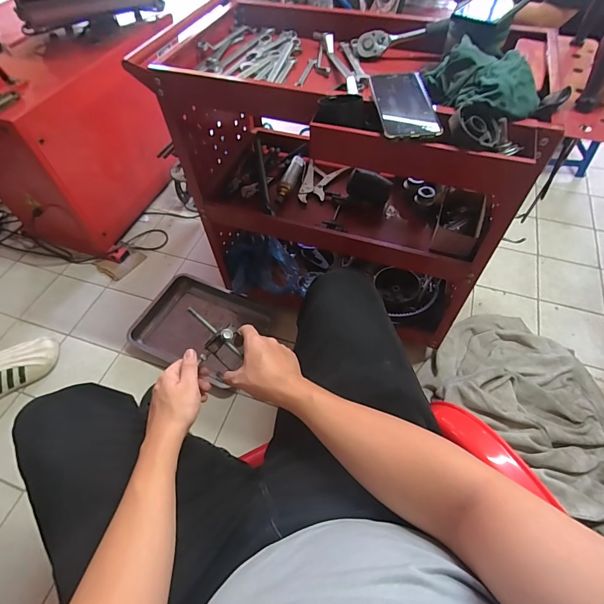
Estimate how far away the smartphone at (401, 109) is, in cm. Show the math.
Opposite edges: (370, 76), (442, 133)
Real size across the view ≈ 13.0 cm
Apparent size = √((442 − 370)² + (133 − 76)²) = 92 px
Focal length ≈ 360 px
Depth = focal length × real size ÷ apparent size = 360 × 13.0 ÷ 92 = 50.9 cm
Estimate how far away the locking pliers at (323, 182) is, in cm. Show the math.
Opposite edges: (304, 171), (350, 171)
Real size across the view ≈ 11.9 cm
Apparent size = 350 − 304 = 46 px
Depth = focal length × real size ÷ apparent size = 360 × 11.9 ÷ 46 = 93.1 cm
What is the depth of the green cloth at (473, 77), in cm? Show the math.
Opposite edges: (422, 75), (540, 100)
Real size across the view ≈ 17.2 cm
Apparent size = √((540 − 422)² + (100 − 75)²) = 121 px
Depth = focal length × real size ÷ apparent size = 360 × 17.2 ÷ 121 = 51.2 cm
